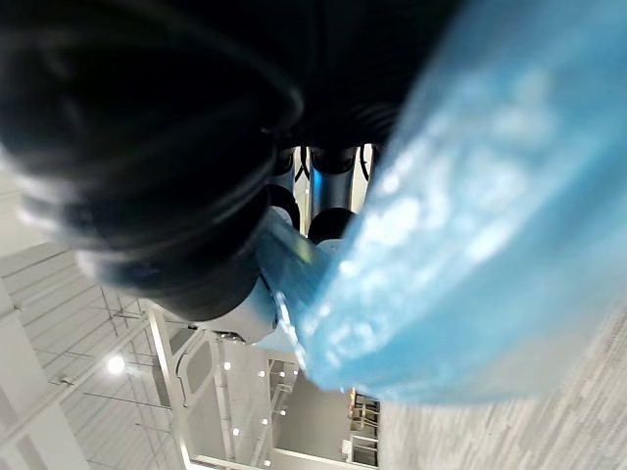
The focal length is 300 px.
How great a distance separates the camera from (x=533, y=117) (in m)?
0.062

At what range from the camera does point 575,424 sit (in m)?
1.042

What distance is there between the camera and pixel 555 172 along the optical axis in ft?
0.202

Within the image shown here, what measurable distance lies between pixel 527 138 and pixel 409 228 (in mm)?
30

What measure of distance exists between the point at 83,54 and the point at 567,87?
88 millimetres

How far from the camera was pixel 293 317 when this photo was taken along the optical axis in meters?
0.086

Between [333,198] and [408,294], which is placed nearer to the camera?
[408,294]

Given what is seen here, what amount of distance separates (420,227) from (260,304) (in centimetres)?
5.1

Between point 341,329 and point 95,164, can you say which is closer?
point 95,164

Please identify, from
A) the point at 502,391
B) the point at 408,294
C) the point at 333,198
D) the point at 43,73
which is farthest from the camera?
the point at 333,198

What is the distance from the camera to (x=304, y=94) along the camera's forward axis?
0.060m

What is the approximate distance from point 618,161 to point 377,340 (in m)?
0.065

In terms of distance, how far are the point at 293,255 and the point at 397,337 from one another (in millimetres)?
37

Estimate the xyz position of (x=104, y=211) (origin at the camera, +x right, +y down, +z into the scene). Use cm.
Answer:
(-3.4, -0.6, 5.0)

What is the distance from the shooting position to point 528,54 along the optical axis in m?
0.060

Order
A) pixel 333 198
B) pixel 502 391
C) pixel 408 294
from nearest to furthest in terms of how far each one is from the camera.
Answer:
pixel 408 294 → pixel 502 391 → pixel 333 198

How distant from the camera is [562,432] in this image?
1100 millimetres

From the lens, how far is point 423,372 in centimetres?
7.1

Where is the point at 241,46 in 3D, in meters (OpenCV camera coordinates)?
(-0.010, -0.033, 0.048)

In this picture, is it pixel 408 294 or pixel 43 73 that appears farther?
pixel 408 294

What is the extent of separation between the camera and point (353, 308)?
0.069 meters

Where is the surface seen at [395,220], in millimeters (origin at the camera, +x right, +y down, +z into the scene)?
(20, -6, 64)

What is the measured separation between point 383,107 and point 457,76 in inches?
0.58
